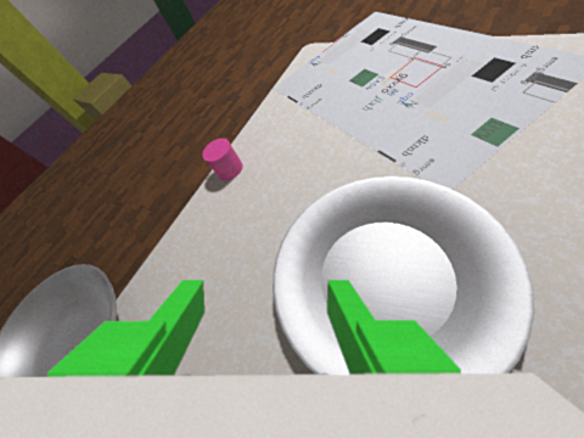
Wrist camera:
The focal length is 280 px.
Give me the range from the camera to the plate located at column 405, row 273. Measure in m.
0.227 m

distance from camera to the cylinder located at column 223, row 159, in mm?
320 mm

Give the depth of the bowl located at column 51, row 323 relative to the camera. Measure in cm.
30.0 cm

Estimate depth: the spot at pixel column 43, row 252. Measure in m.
0.383 m

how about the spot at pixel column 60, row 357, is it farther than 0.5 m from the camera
nope

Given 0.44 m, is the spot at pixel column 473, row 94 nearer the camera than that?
yep

